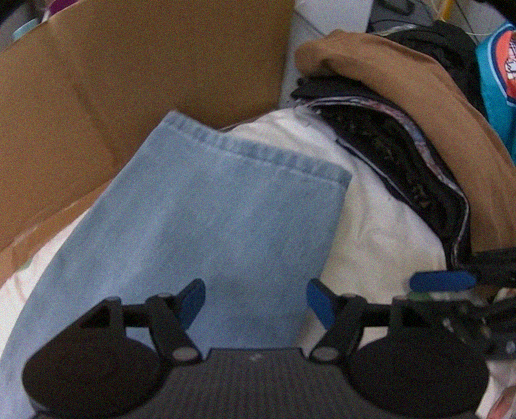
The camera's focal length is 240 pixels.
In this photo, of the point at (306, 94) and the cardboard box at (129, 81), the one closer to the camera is the cardboard box at (129, 81).
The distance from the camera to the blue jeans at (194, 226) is 19 cm.
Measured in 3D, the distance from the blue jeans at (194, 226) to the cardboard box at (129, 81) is 15 cm.
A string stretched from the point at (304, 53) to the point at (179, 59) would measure 11 cm.
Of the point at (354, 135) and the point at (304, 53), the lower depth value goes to the point at (304, 53).
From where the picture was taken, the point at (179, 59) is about 17 cm away.
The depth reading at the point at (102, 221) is 19 cm.
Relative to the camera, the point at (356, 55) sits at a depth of 15 cm.
